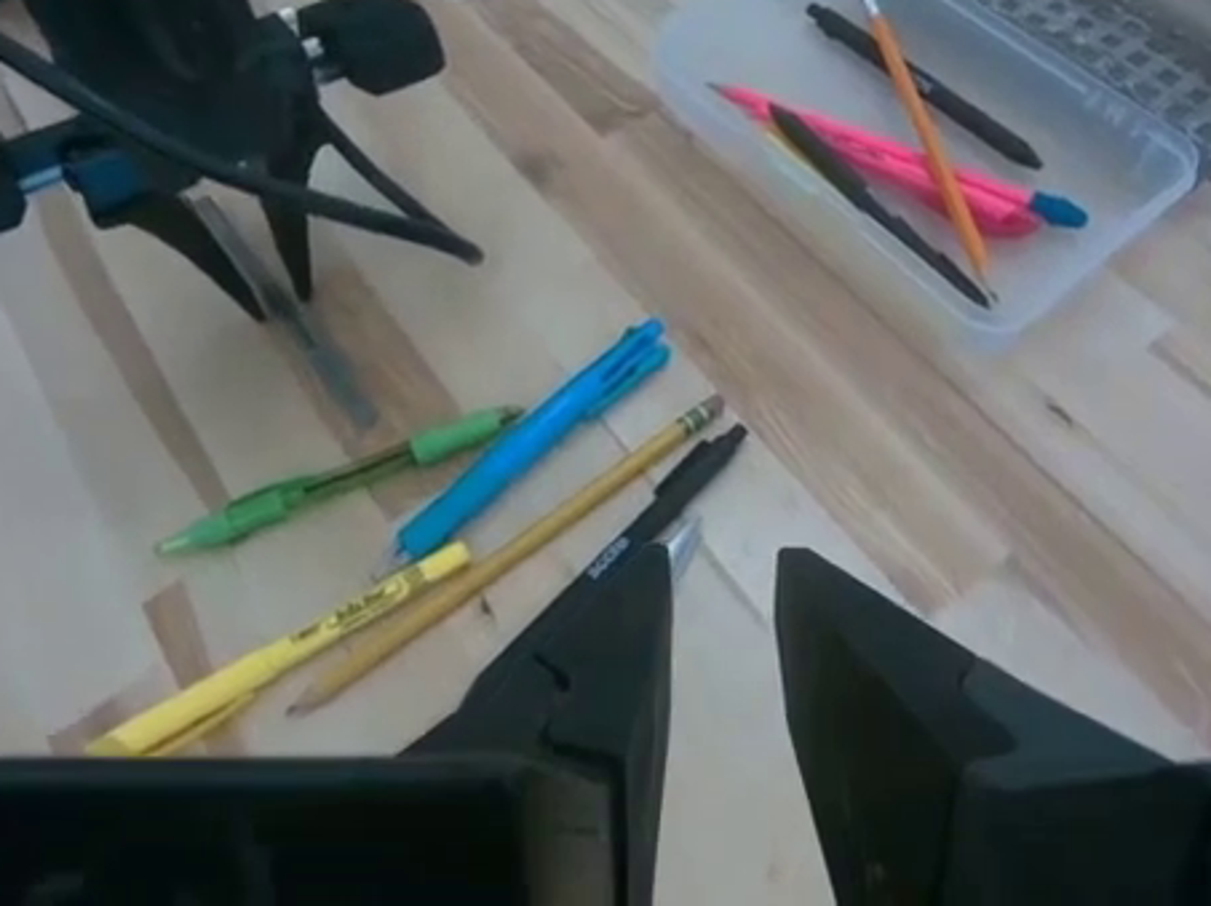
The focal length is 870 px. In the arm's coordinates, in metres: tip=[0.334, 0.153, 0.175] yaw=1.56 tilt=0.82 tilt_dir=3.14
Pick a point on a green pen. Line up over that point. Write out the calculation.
Green pen: at (260, 509)
Where the gripper would land: (677, 755)
Offset right in the picture ~ -0.153 m
Offset up in the picture ~ 0.085 m
Picture right, in the arm's axes = (cos(yaw), sin(yaw)) = (cos(1.56), sin(1.56)) = (0.011, 1.000)
Picture up, in the arm's axes = (-sin(yaw), cos(yaw)) = (-1.000, 0.011)
Move = offset right * picture right + offset up * picture up = -0.153 * (0.011, 1.000) + 0.085 * (-1.000, 0.011) = (-0.087, -0.152) m
Target = tip + move = (0.334, 0.153) + (-0.087, -0.152) = (0.247, 0.001) m
Distance to move = sqrt((-0.087)**2 + (-0.152)**2) = 0.175 m
Lined up already (within 0.02 m)? 0.175 >= 0.02, so no
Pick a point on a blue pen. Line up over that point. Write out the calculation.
Blue pen: at (629, 362)
Where the gripper would land: (677, 755)
Offset right in the picture ~ -0.017 m
Offset up in the picture ~ 0.146 m
Picture right, in the arm's axes = (cos(yaw), sin(yaw)) = (cos(1.56), sin(1.56)) = (0.011, 1.000)
Picture up, in the arm's axes = (-sin(yaw), cos(yaw)) = (-1.000, 0.011)
Move = offset right * picture right + offset up * picture up = -0.017 * (0.011, 1.000) + 0.146 * (-1.000, 0.011) = (-0.146, -0.015) m
Target = tip + move = (0.334, 0.153) + (-0.146, -0.015) = (0.188, 0.138) m
Distance to move = sqrt((-0.146)**2 + (-0.015)**2) = 0.147 m
Lined up already (within 0.02 m)? 0.147 >= 0.02, so no
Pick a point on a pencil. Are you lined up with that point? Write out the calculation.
Pencil: at (405, 626)
Where the gripper would land: (677, 755)
Offset right in the picture ~ -0.094 m
Offset up in the picture ~ 0.042 m
Picture right, in the arm's axes = (cos(yaw), sin(yaw)) = (cos(1.56), sin(1.56)) = (0.011, 1.000)
Picture up, in the arm's axes = (-sin(yaw), cos(yaw)) = (-1.000, 0.011)
Move = offset right * picture right + offset up * picture up = -0.094 * (0.011, 1.000) + 0.042 * (-1.000, 0.011) = (-0.043, -0.094) m
Target = tip + move = (0.334, 0.153) + (-0.043, -0.094) = (0.291, 0.059) m
Distance to move = sqrt((-0.043)**2 + (-0.094)**2) = 0.103 m
Lined up (within 0.02 m)? 0.103 >= 0.02, so no
